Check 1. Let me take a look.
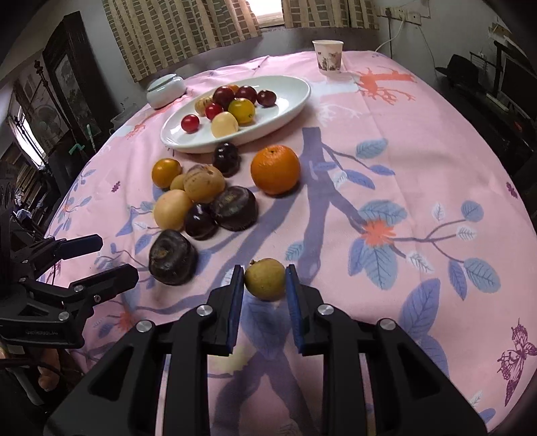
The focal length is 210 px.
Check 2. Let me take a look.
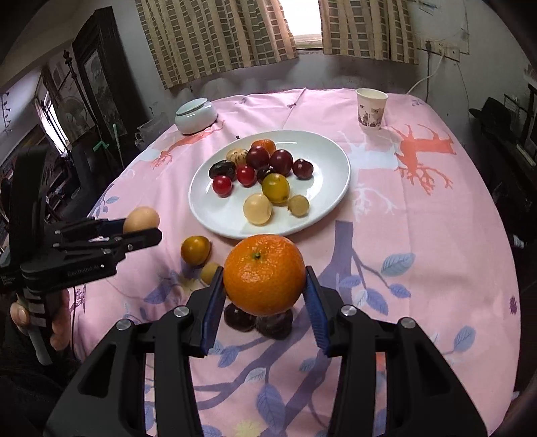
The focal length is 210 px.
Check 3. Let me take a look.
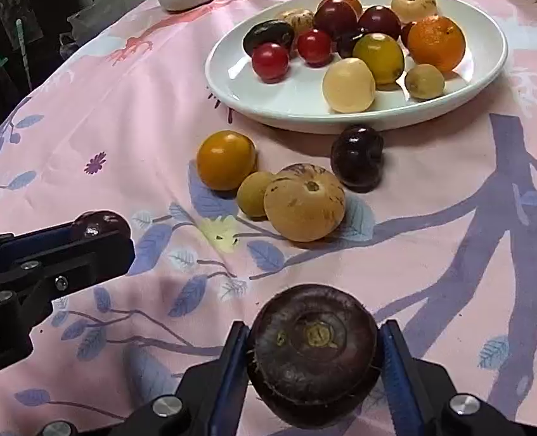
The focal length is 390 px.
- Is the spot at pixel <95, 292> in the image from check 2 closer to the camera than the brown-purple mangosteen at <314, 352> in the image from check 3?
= no
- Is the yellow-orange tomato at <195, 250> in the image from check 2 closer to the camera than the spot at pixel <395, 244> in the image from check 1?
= no
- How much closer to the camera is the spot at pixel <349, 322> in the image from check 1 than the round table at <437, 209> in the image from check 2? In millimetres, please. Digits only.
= 149
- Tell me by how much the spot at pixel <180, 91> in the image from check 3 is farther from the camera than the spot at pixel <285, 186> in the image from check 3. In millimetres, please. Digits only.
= 174
